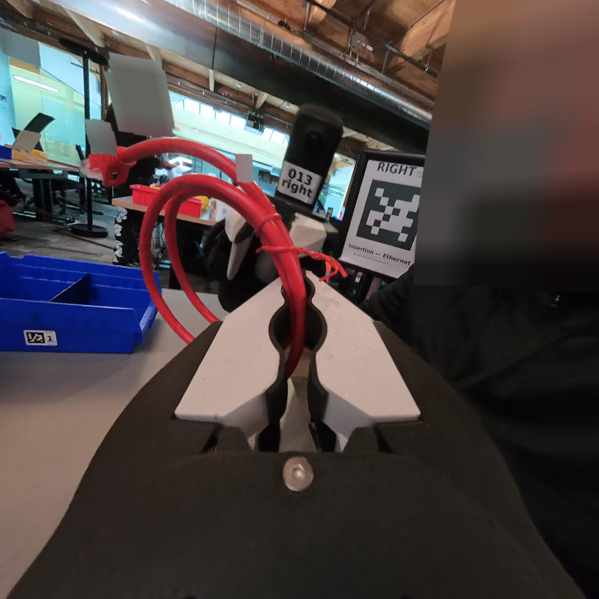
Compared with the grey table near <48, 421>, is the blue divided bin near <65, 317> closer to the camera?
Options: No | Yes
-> No
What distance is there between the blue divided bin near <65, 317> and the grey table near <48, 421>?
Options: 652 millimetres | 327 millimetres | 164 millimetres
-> 164 millimetres
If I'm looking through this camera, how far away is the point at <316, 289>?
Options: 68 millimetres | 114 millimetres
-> 114 millimetres
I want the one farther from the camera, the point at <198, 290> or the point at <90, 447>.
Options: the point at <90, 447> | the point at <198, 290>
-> the point at <198, 290>
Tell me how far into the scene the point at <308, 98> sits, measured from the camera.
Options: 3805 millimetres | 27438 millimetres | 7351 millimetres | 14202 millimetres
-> 3805 millimetres
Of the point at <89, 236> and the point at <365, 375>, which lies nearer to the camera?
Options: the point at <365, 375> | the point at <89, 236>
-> the point at <365, 375>
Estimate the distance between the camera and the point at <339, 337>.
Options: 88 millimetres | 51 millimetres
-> 88 millimetres
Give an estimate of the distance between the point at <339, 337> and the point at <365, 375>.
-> 17 millimetres.
